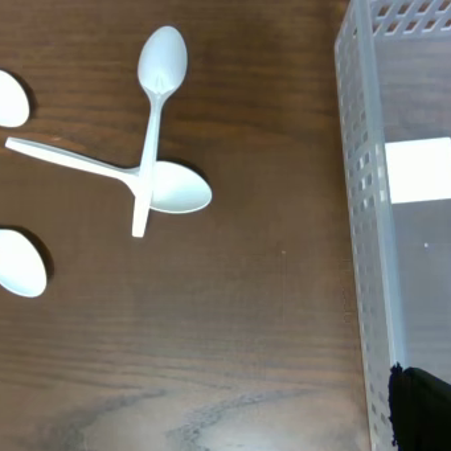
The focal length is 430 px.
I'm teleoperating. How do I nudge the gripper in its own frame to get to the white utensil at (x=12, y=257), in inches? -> Left by 5.0 in, down by 3.2 in and forward by 8.3 in.
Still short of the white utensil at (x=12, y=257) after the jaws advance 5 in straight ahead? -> Yes.
